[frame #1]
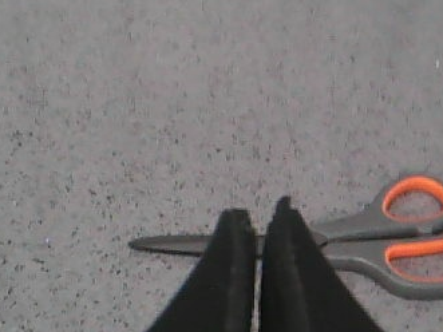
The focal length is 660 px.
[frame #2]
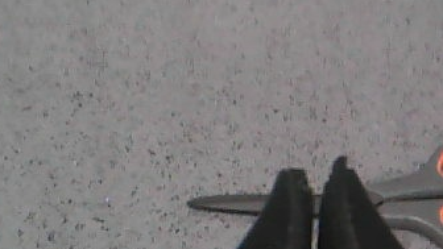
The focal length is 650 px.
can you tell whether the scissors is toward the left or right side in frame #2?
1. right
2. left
1.
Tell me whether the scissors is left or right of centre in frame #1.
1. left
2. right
2.
